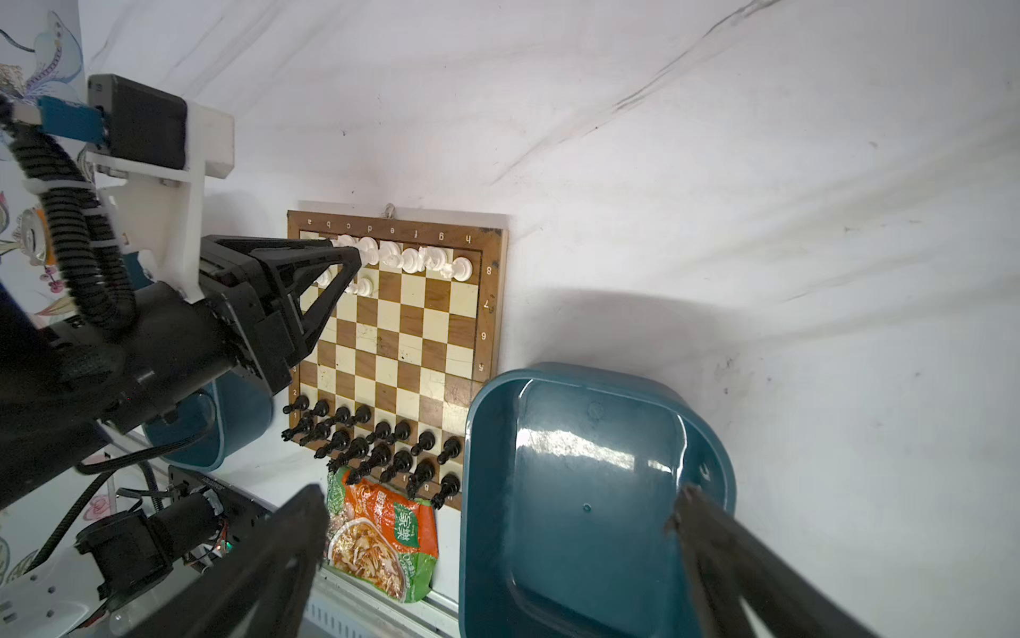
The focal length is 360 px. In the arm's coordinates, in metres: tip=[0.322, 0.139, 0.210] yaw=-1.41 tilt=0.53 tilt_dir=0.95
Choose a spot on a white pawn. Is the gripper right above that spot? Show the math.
White pawn: at (391, 258)
Where the gripper would land: (593, 344)
Gap right in the picture ≈ -0.171 m
Gap up in the picture ≈ 0.063 m
Picture right, in the arm's axes = (cos(yaw), sin(yaw)) = (cos(-1.41), sin(-1.41)) = (0.160, -0.987)
Picture up, in the arm's axes = (-sin(yaw), cos(yaw)) = (0.987, 0.160)
Move = gap right * picture right + gap up * picture up = -0.171 * (0.160, -0.987) + 0.063 * (0.987, 0.160) = (0.035, 0.179) m
Goal = tip + move = (0.322, 0.139) + (0.035, 0.179) = (0.357, 0.318) m
Length of the move = sqrt(0.035^2 + 0.179^2) = 0.182 m
Lined up (within 0.02 m)? 0.182 >= 0.02, so no
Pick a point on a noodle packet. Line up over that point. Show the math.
Noodle packet: at (380, 541)
Where the gripper would land: (593, 344)
Gap right in the picture ≈ -0.215 m
Gap up in the picture ≈ -0.216 m
Picture right, in the arm's axes = (cos(yaw), sin(yaw)) = (cos(-1.41), sin(-1.41)) = (0.160, -0.987)
Picture up, in the arm's axes = (-sin(yaw), cos(yaw)) = (0.987, 0.160)
Move = gap right * picture right + gap up * picture up = -0.215 * (0.160, -0.987) + (-0.216) * (0.987, 0.160) = (-0.248, 0.178) m
Goal = tip + move = (0.322, 0.139) + (-0.248, 0.178) = (0.074, 0.317) m
Length of the move = sqrt((-0.248)^2 + 0.178^2) = 0.305 m
Lined up already (within 0.02 m)? 0.305 >= 0.02, so no
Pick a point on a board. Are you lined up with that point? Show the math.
Board: at (405, 351)
Where the gripper would land: (593, 344)
Gap right in the picture ≈ -0.166 m
Gap up in the picture ≈ -0.016 m
Picture right, in the arm's axes = (cos(yaw), sin(yaw)) = (cos(-1.41), sin(-1.41)) = (0.160, -0.987)
Picture up, in the arm's axes = (-sin(yaw), cos(yaw)) = (0.987, 0.160)
Move = gap right * picture right + gap up * picture up = -0.166 * (0.160, -0.987) + (-0.016) * (0.987, 0.160) = (-0.042, 0.161) m
Goal = tip + move = (0.322, 0.139) + (-0.042, 0.161) = (0.280, 0.300) m
Length of the move = sqrt((-0.042)^2 + 0.161^2) = 0.166 m
Lined up (within 0.02 m)? 0.166 >= 0.02, so no
